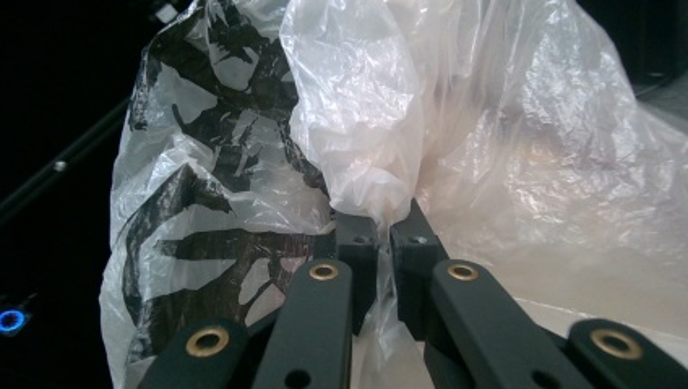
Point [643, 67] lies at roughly 4ft from the camera.
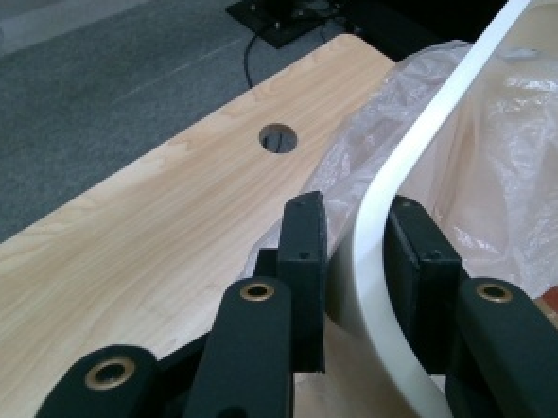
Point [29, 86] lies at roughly 5ft from the camera.
